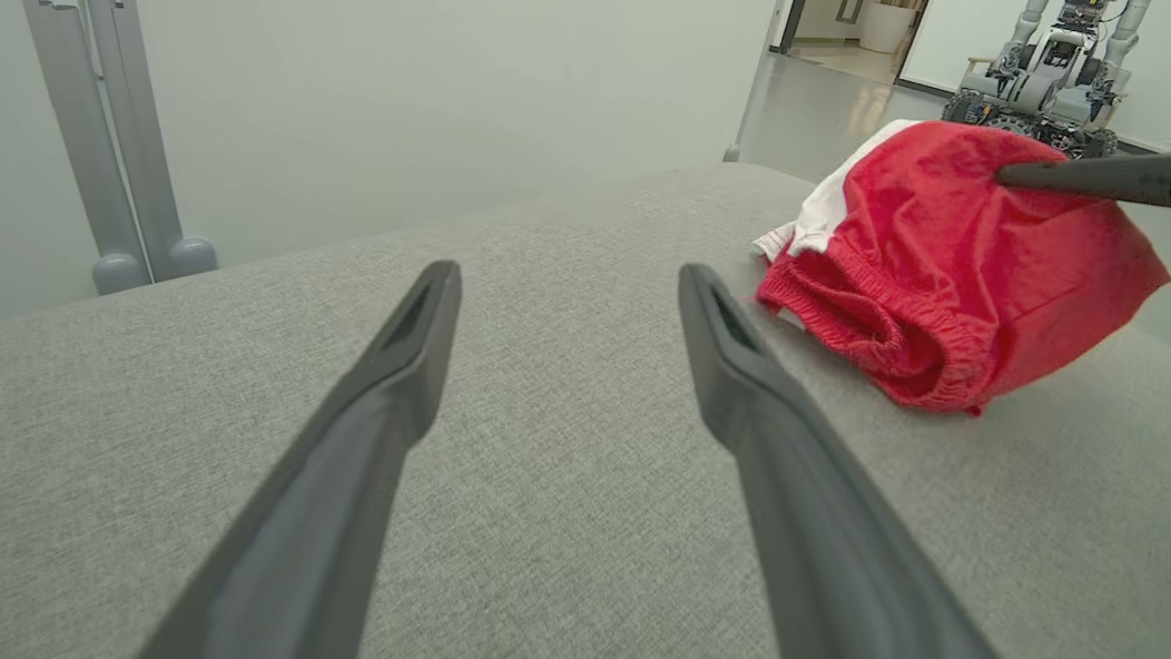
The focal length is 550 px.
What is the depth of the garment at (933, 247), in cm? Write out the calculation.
Real span: about 15.3 cm
Opposite edges: (851, 155), (1047, 374)
Apparent span = sqrt((1047 - 851)^2 + (374 - 155)^2) = 294 px
Depth = focal length * real span / apparent span = 550 * 15.3 / 294 = 28.6 cm
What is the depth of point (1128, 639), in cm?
18.8
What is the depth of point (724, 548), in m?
0.191
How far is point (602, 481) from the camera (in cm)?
20.8
